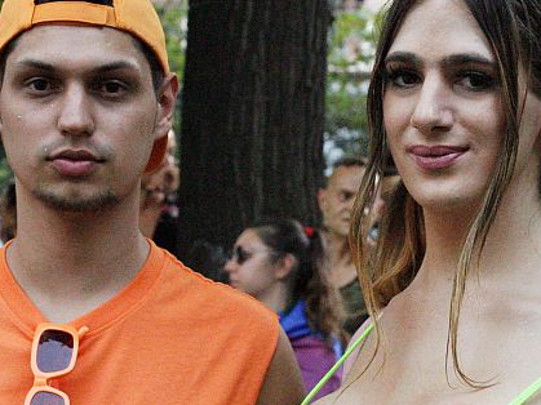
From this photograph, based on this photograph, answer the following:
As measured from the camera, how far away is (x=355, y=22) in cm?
2134

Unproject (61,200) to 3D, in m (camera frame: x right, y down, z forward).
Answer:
(-0.40, 0.00, 2.89)

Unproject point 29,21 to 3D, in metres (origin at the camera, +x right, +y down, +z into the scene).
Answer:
(-0.47, -0.35, 2.97)

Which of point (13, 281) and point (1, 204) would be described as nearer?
point (13, 281)

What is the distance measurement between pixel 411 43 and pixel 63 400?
910 millimetres

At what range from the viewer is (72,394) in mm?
2806

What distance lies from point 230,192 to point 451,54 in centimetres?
401

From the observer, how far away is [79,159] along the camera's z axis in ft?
9.47

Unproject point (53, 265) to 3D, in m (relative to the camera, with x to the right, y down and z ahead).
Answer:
(-0.42, 0.12, 2.98)

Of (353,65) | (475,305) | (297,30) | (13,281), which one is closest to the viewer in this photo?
(475,305)

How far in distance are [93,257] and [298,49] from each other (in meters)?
3.67

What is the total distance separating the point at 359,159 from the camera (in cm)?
791

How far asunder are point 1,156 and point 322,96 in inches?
925

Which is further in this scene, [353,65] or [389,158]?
[353,65]

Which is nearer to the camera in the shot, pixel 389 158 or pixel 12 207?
pixel 389 158

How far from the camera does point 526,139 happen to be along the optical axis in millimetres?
2513

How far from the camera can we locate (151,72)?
3061mm

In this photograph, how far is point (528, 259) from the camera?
2520mm

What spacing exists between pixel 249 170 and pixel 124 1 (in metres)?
3.48

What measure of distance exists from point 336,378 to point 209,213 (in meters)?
2.52

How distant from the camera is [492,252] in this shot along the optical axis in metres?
2.54

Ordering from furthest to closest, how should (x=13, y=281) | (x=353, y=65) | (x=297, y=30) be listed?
(x=353, y=65), (x=297, y=30), (x=13, y=281)

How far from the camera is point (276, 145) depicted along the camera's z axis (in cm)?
648
